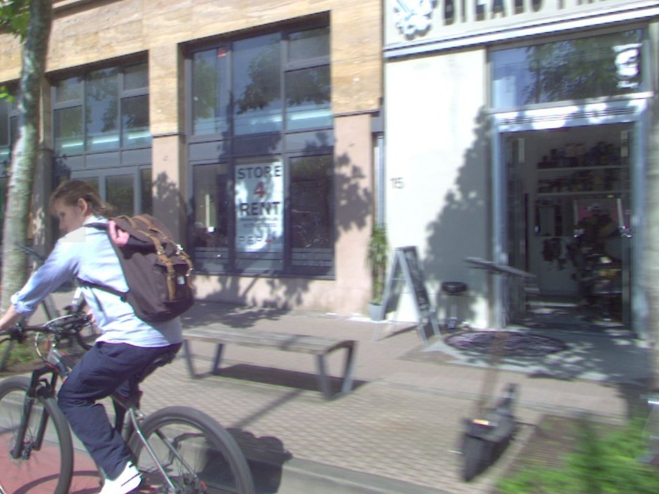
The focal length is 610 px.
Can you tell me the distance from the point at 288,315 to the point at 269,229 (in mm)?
1612

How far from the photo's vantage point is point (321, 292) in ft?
32.5

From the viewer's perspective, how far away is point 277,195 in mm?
10366

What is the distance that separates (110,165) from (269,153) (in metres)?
3.88

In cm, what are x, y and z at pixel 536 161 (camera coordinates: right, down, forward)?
(421, -170, 1282)

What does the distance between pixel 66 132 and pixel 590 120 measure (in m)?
10.7

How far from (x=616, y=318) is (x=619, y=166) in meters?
3.81

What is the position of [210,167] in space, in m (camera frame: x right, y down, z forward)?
(-2.32, -1.47, 11.58)

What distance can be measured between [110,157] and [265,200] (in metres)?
3.86

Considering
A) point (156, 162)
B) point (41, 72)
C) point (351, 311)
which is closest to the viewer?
point (41, 72)

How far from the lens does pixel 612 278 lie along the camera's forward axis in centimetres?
947

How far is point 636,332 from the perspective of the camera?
8.46 metres

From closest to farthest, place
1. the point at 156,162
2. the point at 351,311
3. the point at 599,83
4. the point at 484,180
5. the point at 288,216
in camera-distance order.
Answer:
the point at 484,180 < the point at 351,311 < the point at 288,216 < the point at 156,162 < the point at 599,83

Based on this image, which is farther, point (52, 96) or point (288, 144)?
point (52, 96)

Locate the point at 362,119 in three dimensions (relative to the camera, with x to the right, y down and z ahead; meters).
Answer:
(0.49, -1.90, 9.35)

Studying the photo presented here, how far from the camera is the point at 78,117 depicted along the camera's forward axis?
13545 mm

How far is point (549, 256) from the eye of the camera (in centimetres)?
1262

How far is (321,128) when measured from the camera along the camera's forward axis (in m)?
9.89

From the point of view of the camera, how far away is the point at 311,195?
19186mm

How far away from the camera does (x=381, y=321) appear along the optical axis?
362 inches

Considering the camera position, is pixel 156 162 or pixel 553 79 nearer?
pixel 156 162

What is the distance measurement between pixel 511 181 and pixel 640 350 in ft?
9.29

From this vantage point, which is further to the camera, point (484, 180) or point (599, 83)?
point (599, 83)
